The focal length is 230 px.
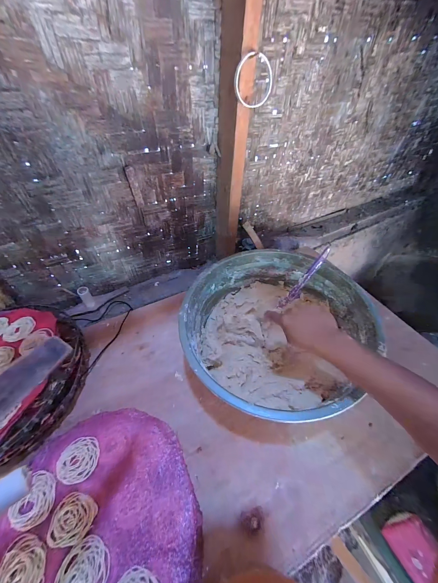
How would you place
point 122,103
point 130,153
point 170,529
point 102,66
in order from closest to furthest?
point 170,529 → point 102,66 → point 122,103 → point 130,153

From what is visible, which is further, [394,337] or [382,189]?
[382,189]

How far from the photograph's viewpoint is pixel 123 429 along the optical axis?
492 millimetres

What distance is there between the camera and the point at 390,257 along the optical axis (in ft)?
5.61

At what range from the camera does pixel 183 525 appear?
1.325ft

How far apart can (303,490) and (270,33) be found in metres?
1.01

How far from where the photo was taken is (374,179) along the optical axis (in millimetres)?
1179

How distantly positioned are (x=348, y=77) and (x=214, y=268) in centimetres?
75.9

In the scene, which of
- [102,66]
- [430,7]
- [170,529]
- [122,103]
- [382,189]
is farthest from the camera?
[382,189]

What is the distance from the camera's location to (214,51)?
530 mm

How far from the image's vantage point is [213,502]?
428 mm

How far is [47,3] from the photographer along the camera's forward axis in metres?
0.38

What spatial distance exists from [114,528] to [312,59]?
1174mm

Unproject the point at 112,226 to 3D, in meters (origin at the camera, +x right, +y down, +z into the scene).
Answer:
(-0.333, -0.204, 0.718)

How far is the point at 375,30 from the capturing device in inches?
26.73

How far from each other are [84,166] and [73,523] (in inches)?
29.52

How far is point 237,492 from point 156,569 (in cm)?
16.5

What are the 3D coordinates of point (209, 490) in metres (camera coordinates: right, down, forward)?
(-0.017, 0.383, 0.440)

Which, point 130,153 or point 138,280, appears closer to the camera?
point 130,153

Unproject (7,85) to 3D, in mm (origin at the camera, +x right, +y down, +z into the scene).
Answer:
(-395, -386, 428)

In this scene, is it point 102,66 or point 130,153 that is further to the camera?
point 130,153

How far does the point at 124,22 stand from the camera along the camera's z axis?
1.435 feet

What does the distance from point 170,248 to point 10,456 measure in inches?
26.96
